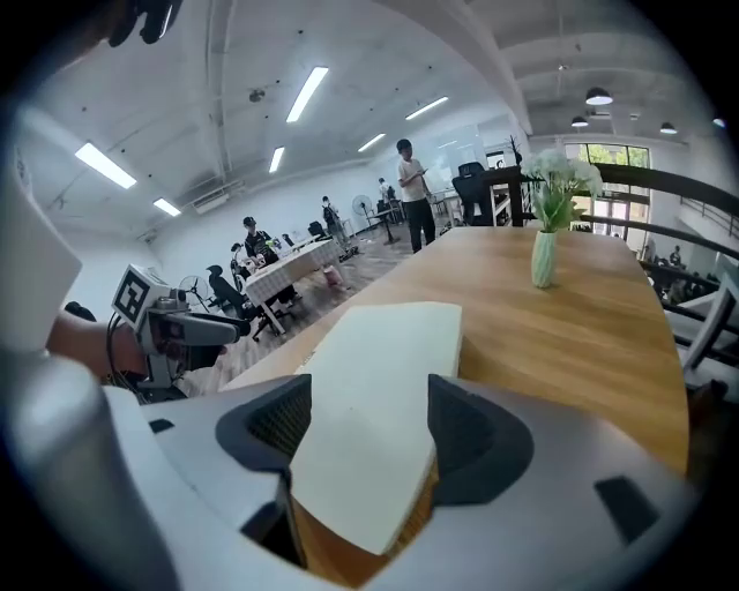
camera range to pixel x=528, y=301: 293 millimeters
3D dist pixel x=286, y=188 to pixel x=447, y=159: 4833 millimeters
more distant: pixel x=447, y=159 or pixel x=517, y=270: pixel x=447, y=159
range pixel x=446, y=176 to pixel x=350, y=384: 5931 millimeters
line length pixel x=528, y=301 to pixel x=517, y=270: 143 millimeters
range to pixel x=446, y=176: 4358 millimeters
